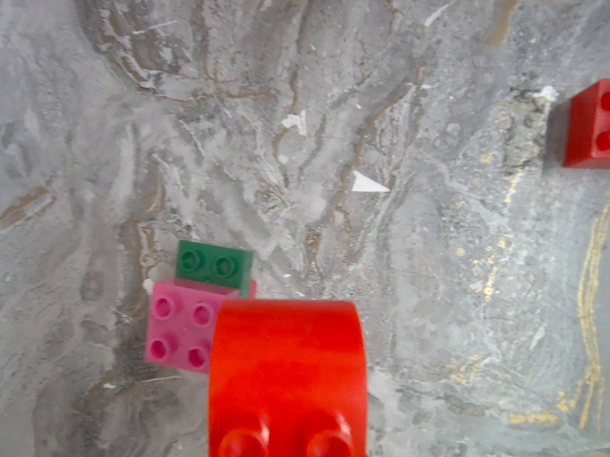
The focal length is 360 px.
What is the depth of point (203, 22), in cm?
19.3
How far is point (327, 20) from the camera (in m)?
0.18
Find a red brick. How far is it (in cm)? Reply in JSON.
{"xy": [285, 381], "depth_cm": 7.1}
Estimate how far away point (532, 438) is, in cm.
18.0
